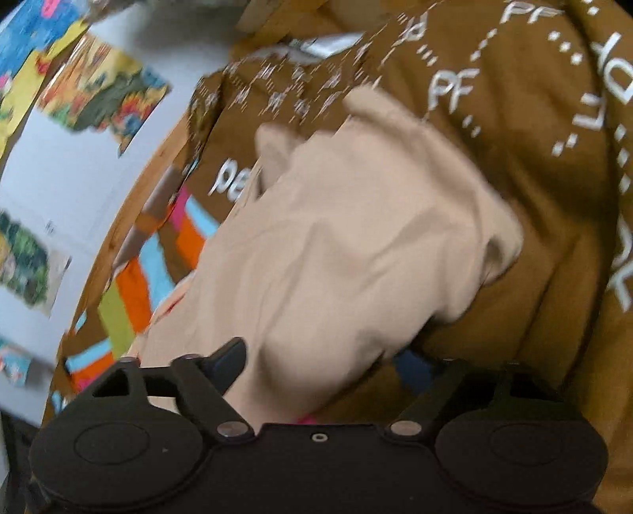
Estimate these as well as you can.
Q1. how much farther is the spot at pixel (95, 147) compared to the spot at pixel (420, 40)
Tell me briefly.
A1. 432 mm farther.

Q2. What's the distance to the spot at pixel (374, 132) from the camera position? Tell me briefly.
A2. The spot at pixel (374, 132) sits about 195 mm away.

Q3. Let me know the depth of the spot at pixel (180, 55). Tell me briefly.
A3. It's about 577 mm away.

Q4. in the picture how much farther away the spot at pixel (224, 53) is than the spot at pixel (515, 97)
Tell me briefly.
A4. It's 523 mm farther away.

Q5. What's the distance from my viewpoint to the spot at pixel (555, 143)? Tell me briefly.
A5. Looks like 90 mm.

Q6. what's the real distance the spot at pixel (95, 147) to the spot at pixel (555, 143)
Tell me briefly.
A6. I'd say 925 mm.

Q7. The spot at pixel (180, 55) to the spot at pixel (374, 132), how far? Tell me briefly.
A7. 753 mm or so.

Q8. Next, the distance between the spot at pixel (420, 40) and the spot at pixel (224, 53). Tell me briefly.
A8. About 734 mm apart.

